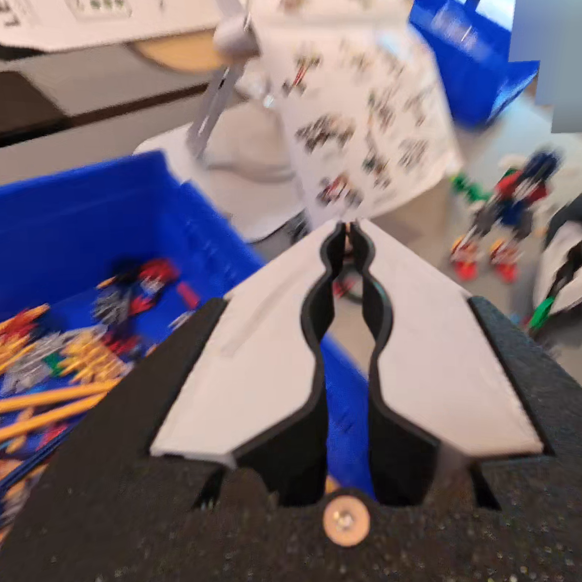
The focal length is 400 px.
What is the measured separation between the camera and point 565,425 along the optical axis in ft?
0.204

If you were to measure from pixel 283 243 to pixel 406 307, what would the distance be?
310 millimetres

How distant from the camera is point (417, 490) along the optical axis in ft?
0.236

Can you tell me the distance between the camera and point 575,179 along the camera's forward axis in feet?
1.848

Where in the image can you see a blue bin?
(30, 225)

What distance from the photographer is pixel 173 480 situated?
0.214 feet

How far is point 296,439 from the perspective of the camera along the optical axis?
0.234 ft

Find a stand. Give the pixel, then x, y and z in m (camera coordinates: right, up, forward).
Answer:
[236, 39], at (-0.033, 0.161, 0.253)

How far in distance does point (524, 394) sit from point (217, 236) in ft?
0.734

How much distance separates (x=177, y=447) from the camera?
0.228ft

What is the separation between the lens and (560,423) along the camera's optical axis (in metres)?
0.062

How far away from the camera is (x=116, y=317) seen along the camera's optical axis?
1.022ft

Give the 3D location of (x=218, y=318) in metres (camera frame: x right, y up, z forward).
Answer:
(-0.015, -0.006, 0.094)

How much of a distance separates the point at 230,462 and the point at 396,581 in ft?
0.097

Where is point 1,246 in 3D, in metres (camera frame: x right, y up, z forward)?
(-0.166, 0.028, 0.265)

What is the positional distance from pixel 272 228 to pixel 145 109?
213mm
